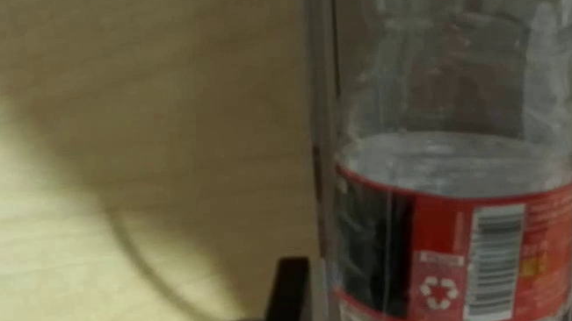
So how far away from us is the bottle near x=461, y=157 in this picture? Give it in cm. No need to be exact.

14 centimeters.

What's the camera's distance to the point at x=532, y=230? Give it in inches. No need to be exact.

6 inches.

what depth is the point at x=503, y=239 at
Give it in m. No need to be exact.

0.14 meters.

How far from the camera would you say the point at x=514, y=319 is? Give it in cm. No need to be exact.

15 centimeters.

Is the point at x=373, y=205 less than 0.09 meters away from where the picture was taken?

No.

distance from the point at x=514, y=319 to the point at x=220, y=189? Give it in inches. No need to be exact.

5 inches.

